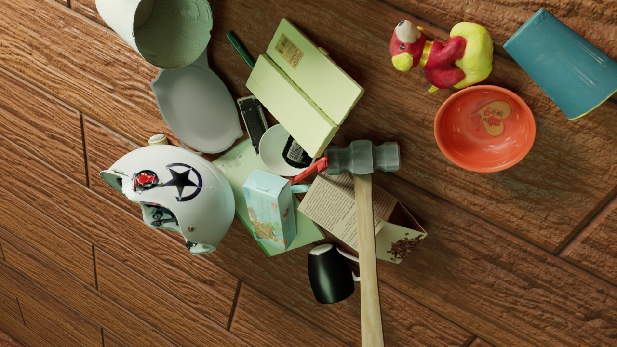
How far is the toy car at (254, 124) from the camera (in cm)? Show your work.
Edge pixels: (240, 98), (259, 154)
Real size ≈ 10.7 cm
Size in the image = √((259 - 240)² + (154 - 98)²) = 59 px
Focal length ≈ 440 px
Distance = focal length · real size / size in the image = 440 · 10.7 / 59 = 79.8 cm
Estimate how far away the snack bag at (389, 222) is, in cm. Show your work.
Edge pixels: (313, 182), (413, 248)
Real size ≈ 21.3 cm
Size in the image = √((413 - 313)² + (248 - 182)²) = 120 px
Distance = focal length · real size / size in the image = 440 · 21.3 / 120 = 78.1 cm
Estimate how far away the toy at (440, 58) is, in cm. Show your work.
Edge pixels: (390, 54), (492, 54)
Real size ≈ 13.8 cm
Size in the image = 492 - 390 = 102 px
Distance = focal length · real size / size in the image = 440 · 13.8 / 102 = 59.5 cm
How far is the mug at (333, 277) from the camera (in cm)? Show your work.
Edge pixels: (331, 243), (331, 304)
Real size ≈ 12.1 cm
Size in the image = 304 - 243 = 61 px
Distance = focal length · real size / size in the image = 440 · 12.1 / 61 = 87.3 cm
